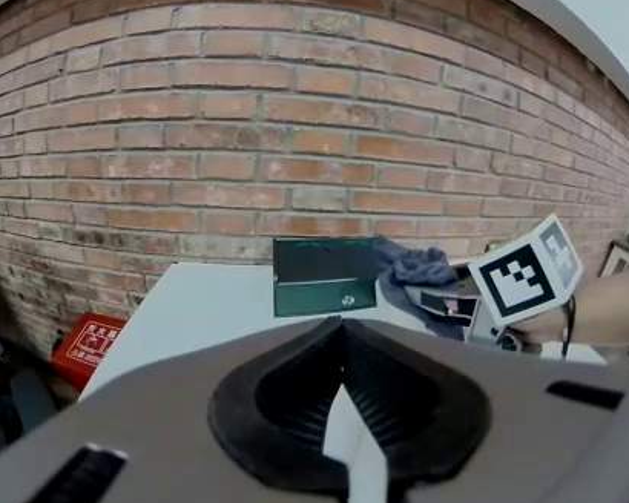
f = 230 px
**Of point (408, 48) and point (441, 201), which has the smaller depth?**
point (408, 48)

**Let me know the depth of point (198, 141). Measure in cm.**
39.7 cm

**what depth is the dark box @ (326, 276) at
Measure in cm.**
39.0 cm

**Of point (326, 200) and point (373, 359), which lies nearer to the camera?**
point (373, 359)

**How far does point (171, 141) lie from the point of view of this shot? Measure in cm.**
39.3 cm

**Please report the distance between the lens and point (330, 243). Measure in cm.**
49.0 cm

